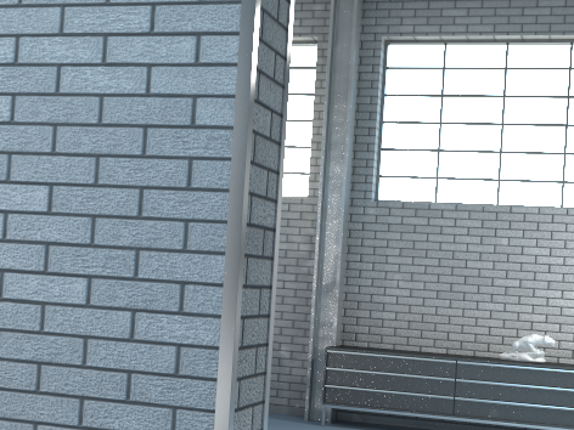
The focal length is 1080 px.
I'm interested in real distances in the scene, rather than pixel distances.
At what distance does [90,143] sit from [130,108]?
13 centimetres

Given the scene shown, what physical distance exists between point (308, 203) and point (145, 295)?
24.6ft

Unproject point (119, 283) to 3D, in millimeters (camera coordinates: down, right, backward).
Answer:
(161, -392, -2511)

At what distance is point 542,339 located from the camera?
8946 mm

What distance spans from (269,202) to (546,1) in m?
7.47

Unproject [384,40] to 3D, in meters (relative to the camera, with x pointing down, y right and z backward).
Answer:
(-1.60, 0.90, -10.04)

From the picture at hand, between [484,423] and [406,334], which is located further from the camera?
[406,334]

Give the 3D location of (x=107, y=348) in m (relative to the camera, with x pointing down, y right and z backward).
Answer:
(0.31, -0.42, -2.51)

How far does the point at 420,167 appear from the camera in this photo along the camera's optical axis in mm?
9917

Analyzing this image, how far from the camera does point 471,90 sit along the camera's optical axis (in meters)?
9.85

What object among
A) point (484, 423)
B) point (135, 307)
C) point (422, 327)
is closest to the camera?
point (135, 307)

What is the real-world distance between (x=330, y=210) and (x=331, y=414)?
182cm

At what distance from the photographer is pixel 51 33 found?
261 centimetres

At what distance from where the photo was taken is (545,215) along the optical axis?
30.8 ft

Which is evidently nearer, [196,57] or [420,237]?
[196,57]

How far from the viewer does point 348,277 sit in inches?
387

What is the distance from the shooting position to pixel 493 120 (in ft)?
32.1

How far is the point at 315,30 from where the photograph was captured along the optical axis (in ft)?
33.1

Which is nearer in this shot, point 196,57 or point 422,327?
point 196,57

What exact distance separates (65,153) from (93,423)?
646 mm

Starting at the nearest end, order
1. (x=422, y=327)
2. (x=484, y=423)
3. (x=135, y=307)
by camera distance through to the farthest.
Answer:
(x=135, y=307) < (x=484, y=423) < (x=422, y=327)

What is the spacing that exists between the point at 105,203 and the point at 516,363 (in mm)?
6817

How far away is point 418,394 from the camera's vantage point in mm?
9028
